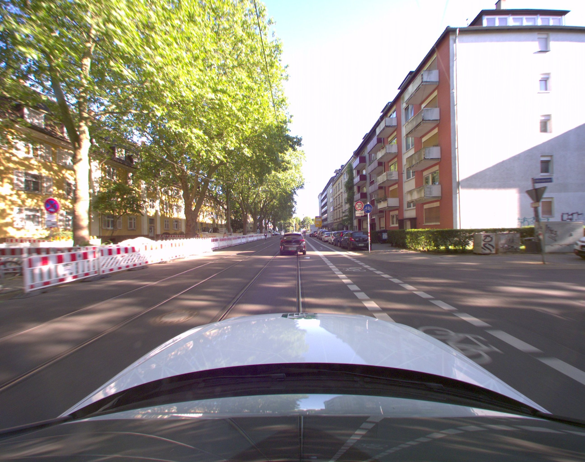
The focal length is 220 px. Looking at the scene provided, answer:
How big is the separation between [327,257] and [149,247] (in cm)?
908

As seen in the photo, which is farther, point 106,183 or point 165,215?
point 165,215

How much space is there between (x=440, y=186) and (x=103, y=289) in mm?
19008

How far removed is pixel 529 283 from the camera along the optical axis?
592 centimetres

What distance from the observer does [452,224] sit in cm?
1483

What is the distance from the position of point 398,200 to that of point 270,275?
756 inches

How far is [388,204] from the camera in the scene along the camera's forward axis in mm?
22355

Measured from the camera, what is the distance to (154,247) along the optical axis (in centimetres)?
1103

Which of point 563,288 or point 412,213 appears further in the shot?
point 412,213

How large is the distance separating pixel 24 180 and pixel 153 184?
16.1 m

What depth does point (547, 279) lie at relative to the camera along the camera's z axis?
641cm

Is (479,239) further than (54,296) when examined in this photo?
Yes

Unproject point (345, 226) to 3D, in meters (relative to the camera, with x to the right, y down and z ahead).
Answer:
(10.03, -0.71, 44.50)

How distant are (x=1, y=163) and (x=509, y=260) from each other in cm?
3274

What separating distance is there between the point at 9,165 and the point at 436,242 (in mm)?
30831

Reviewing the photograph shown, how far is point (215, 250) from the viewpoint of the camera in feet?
61.5

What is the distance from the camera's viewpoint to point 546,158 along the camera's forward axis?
1477 cm

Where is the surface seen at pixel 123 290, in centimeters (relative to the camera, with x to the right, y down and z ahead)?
(-465, 161, 588)

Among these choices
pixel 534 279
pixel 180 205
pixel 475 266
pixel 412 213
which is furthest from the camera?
pixel 180 205

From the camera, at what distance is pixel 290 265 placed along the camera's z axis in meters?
9.56

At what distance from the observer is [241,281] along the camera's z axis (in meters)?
6.81

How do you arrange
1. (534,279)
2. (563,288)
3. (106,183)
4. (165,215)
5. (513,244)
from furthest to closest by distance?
(165,215), (106,183), (513,244), (534,279), (563,288)

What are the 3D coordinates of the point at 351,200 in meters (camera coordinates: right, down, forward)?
(10.27, -5.35, 41.05)
